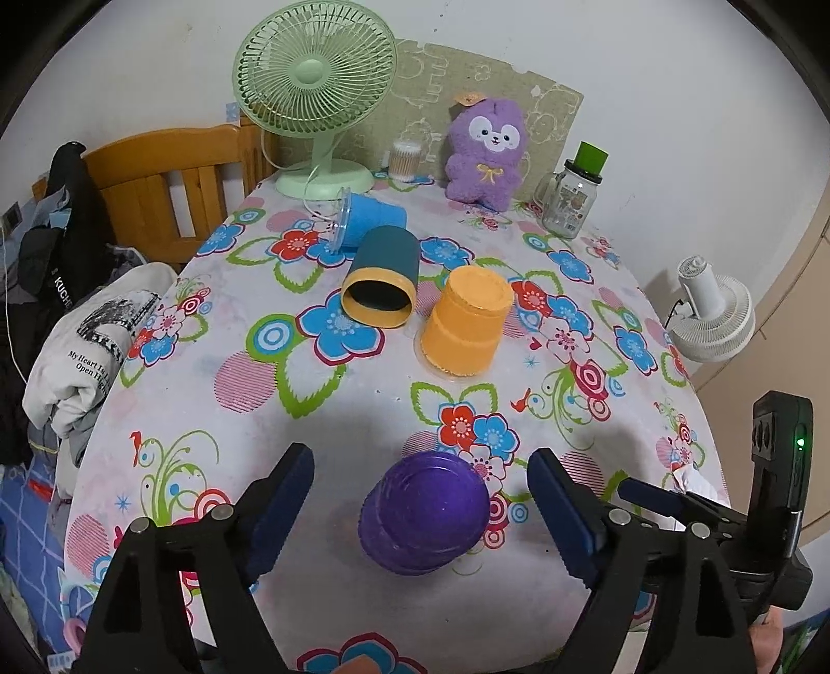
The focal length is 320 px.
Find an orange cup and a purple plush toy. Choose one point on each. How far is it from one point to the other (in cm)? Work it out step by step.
Orange cup: pixel (464, 323), depth: about 23.1 cm
Purple plush toy: pixel (487, 151), depth: about 43.9 cm
Offset across the image: about 33.3 cm
Depth offset = 43.9 - 23.1 = 20.8 cm
Distance = sqrt(offset across the image^2 + depth offset^2) = sqrt(33.3^2 + 20.8^2) = 39.3 cm
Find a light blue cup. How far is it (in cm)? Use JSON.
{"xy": [368, 218], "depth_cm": 32.0}
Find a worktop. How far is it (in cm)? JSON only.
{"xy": [322, 415], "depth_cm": 23.2}
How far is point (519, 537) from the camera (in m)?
0.197
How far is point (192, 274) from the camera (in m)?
0.296
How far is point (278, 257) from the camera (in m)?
0.336
